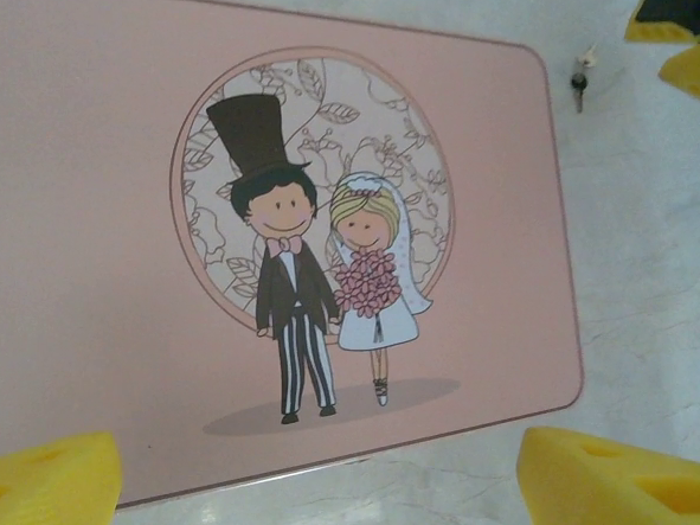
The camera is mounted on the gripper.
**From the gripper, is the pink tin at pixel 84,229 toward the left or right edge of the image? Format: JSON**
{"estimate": "left"}

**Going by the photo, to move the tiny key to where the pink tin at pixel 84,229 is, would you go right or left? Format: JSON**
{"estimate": "left"}

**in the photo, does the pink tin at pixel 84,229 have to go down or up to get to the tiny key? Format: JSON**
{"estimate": "up"}

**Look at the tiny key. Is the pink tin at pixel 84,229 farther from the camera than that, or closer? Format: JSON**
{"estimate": "closer"}

